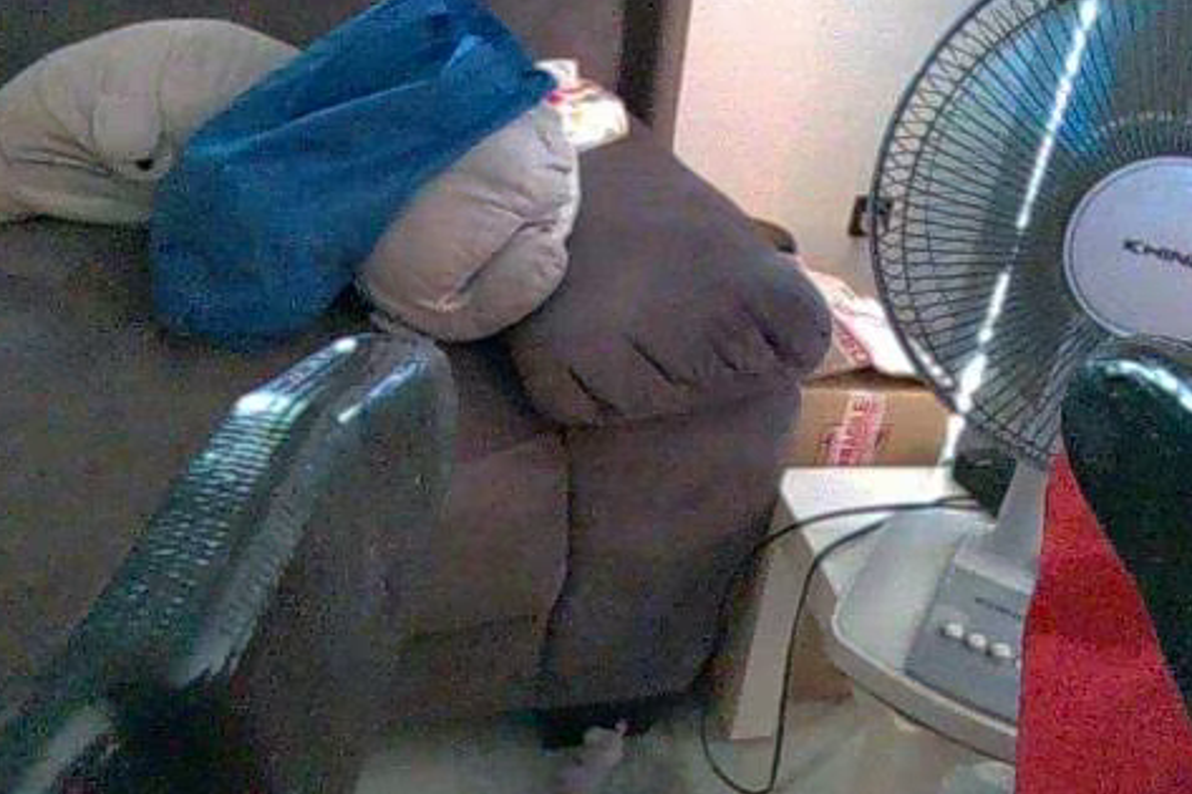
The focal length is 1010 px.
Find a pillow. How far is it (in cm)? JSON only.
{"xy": [79, 137], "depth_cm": 97.3}
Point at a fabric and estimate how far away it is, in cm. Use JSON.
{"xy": [286, 187], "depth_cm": 84.3}
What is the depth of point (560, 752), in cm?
109.2
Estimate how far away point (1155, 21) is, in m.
0.591
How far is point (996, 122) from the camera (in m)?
0.635
